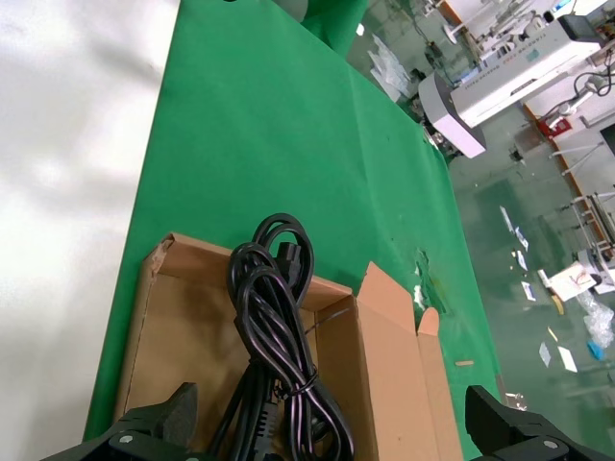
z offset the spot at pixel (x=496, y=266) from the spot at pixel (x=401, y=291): 97.7 in.
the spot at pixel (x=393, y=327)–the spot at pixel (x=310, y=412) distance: 6.6 in.
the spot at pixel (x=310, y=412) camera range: 10.6 in.
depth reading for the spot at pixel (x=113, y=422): 8.8 in.
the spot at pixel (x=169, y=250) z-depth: 10.1 in.
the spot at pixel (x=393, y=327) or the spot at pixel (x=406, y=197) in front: The spot at pixel (x=393, y=327).
